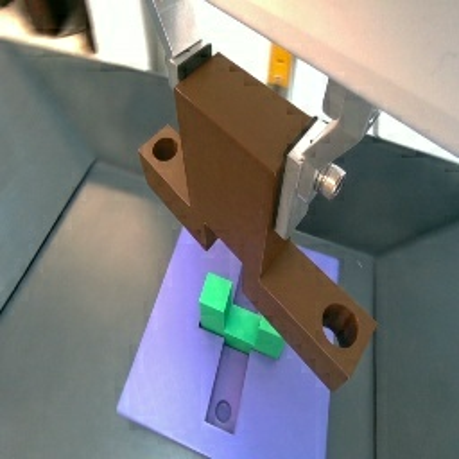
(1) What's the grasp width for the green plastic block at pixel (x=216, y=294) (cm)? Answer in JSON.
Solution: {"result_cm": 3.4}
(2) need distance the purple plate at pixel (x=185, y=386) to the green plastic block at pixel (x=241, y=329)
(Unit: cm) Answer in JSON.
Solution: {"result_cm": 8.3}
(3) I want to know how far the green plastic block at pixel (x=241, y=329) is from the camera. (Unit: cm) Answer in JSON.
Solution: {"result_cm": 34.6}
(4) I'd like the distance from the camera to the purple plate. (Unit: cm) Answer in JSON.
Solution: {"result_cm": 32.5}
